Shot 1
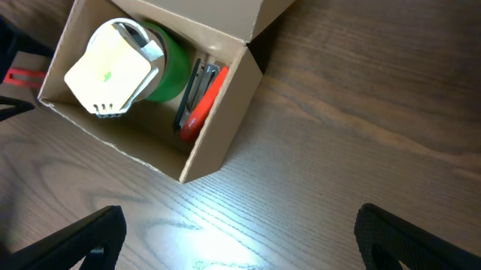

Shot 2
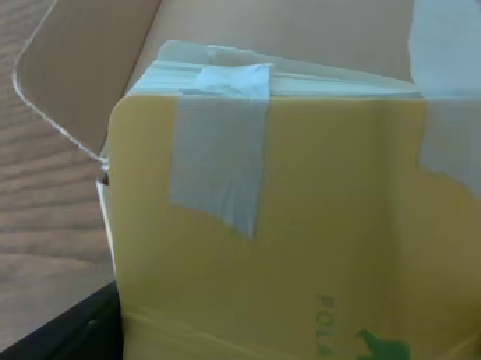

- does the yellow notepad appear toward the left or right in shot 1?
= left
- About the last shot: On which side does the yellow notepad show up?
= right
